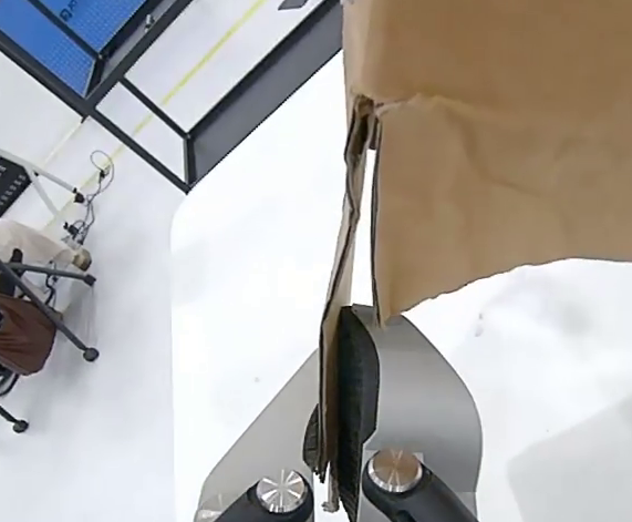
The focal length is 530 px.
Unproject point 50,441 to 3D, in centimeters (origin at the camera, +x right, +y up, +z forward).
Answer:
(-113.2, -75.7, 217.7)

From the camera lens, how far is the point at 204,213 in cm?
62.1

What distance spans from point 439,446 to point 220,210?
1.747 ft

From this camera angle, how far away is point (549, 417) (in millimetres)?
230

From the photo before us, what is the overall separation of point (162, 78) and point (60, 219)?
1043 millimetres

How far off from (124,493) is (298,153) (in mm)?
1543

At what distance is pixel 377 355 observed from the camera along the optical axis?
0.099 meters

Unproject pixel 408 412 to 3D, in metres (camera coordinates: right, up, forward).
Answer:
(0.014, -0.027, 0.089)

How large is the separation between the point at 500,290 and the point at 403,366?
0.209m

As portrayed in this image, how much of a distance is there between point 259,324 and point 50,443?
2164 mm

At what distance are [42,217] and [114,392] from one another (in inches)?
60.26

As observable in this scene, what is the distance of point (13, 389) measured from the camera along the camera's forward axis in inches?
103.27

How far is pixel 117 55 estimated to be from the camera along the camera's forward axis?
61.94 inches

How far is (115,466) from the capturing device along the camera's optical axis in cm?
178.5

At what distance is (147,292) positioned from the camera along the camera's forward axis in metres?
2.343

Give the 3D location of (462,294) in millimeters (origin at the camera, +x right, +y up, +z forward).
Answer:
(78, -21, 306)

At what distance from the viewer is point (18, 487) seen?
215.1 centimetres

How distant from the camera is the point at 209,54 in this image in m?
3.273
